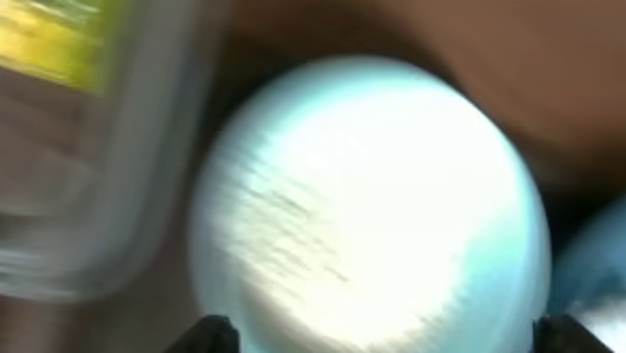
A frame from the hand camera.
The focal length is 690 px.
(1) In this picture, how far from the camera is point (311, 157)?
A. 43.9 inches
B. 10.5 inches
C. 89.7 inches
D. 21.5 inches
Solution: B.
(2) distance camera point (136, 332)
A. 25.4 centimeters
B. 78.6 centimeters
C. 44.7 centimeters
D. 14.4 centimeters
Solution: A.
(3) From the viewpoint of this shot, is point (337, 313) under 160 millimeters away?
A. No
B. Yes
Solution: A.
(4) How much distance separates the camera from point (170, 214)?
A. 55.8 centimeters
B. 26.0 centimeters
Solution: B.
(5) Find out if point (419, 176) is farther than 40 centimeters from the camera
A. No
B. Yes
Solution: A.
